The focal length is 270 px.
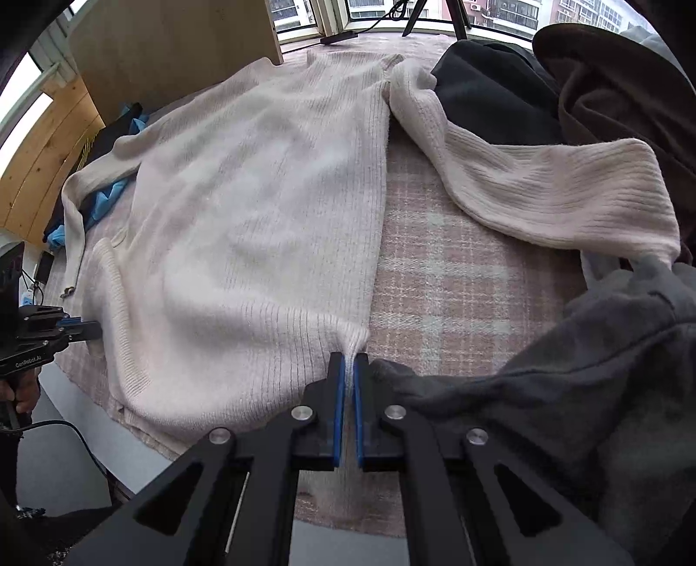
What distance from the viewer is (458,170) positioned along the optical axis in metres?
0.213

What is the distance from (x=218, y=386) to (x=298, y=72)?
0.426 m

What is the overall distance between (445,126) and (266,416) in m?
0.278

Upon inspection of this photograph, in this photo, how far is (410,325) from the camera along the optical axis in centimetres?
18.2

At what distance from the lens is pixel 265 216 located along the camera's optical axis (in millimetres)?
220

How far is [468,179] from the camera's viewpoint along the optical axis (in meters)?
0.212

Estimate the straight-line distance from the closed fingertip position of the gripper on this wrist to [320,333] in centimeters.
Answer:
3.4

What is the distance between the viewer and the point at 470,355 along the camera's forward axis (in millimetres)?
168

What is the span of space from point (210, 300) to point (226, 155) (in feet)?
0.556

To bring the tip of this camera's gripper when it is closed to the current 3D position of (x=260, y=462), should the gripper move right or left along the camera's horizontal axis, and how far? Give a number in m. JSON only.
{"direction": "left", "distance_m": 0.024}

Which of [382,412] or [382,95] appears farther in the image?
[382,95]

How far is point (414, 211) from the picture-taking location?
21.2 cm

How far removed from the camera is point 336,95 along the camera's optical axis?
0.844ft

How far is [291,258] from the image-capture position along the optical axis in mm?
203

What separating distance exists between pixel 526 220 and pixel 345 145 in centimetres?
17.7

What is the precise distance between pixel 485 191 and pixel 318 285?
166 millimetres

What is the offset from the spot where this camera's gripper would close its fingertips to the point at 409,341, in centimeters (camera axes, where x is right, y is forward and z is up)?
(4.0, 4.9, 0.2)

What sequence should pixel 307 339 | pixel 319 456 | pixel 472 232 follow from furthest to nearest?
pixel 472 232, pixel 307 339, pixel 319 456

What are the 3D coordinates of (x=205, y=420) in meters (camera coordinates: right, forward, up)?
(-0.107, 0.163, -0.097)

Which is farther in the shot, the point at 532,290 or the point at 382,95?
the point at 382,95

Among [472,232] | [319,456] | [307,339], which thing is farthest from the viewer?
[472,232]

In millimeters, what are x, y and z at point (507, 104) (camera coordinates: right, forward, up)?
(151, 177, 177)

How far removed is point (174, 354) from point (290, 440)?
0.185 m

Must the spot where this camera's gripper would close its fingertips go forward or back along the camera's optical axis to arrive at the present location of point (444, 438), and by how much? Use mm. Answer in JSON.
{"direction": "back", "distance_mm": 59}

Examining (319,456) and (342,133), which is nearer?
(319,456)

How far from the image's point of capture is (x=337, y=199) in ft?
0.703

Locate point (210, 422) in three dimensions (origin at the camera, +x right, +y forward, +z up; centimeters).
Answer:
(-10.3, 16.3, -9.8)
